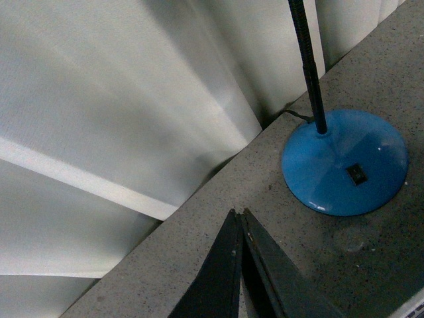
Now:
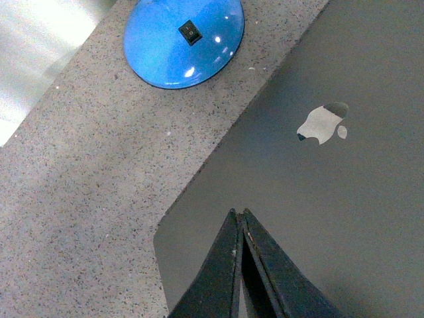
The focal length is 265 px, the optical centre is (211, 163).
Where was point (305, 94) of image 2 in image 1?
out of view
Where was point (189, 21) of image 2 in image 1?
[357, 165]
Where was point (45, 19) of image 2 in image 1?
[223, 135]
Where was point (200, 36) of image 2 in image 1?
[365, 180]
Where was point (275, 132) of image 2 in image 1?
out of view
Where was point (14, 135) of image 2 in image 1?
[174, 215]
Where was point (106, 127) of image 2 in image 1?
hidden
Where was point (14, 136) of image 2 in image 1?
[174, 216]
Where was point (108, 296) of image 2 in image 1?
out of view
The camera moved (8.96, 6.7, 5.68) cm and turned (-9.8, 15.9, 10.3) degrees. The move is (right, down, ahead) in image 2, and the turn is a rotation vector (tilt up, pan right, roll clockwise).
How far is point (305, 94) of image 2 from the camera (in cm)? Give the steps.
Same point in image 1: out of view, so can't triangulate
Depth by eye ≈ 24.5 cm
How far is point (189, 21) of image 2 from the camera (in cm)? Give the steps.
Same point in image 1: (357, 165)
Lens distortion: small
Without the rotation = (357, 165) rotated by (9.8, -15.9, -10.3) degrees = (268, 103)
Shift in y = 103 - 21 = 82 px
Pixels from centre = 103 - 163 = -60 px
Depth = (focal length * move down - pixels from centre * move ahead) / shift = (265 * 6.7 - (-60) * 5.68) / 82 = (1775.5 - (-340.8)) / 82 = 2116.3 / 82 = 25.8 cm
